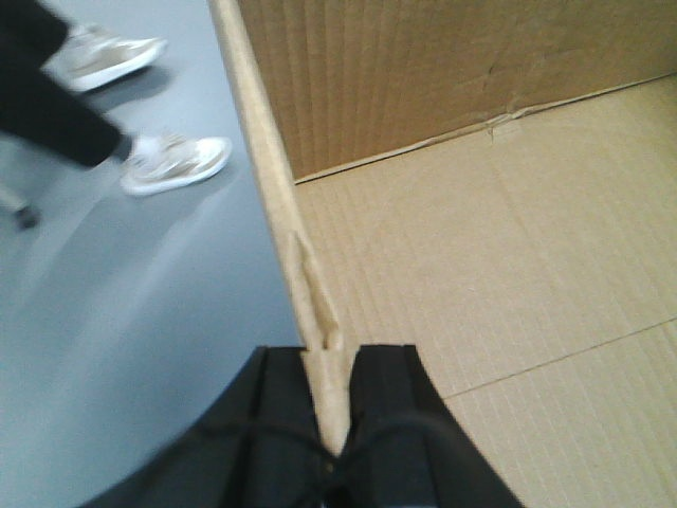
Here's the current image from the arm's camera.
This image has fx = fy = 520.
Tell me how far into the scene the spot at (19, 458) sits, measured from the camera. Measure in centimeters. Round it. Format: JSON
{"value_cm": 103}
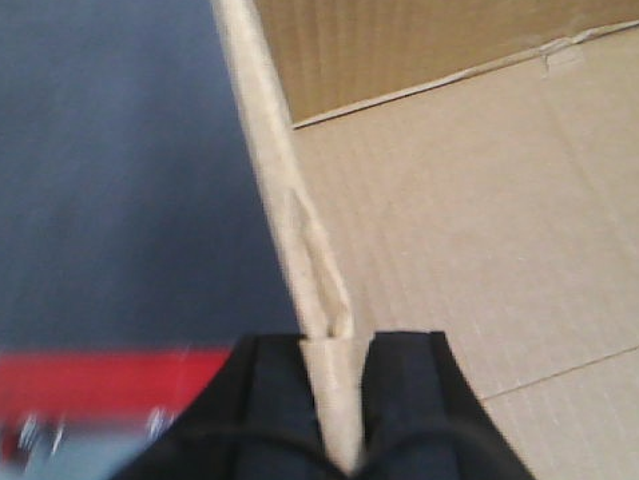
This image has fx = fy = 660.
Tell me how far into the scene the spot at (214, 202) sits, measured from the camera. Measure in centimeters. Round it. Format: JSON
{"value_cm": 49}
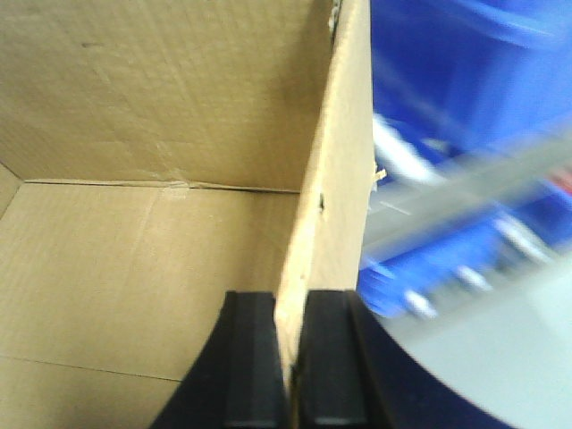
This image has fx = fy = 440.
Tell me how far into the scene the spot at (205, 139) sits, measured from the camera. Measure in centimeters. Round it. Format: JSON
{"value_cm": 32}
